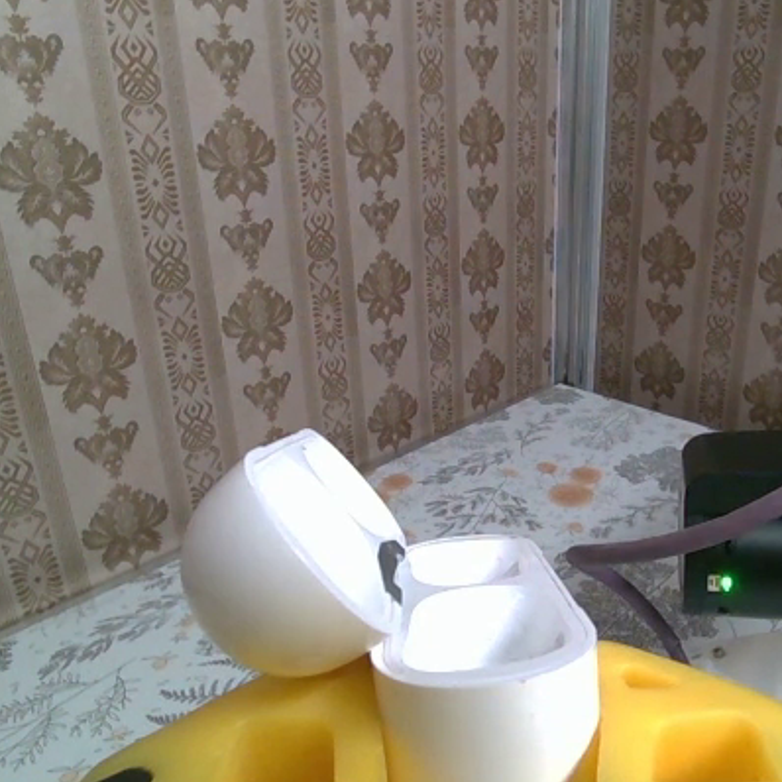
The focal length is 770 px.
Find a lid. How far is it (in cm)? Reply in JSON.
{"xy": [295, 549], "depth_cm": 6.2}
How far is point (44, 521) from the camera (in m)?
0.559
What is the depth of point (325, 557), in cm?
6.5
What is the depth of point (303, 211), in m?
0.657
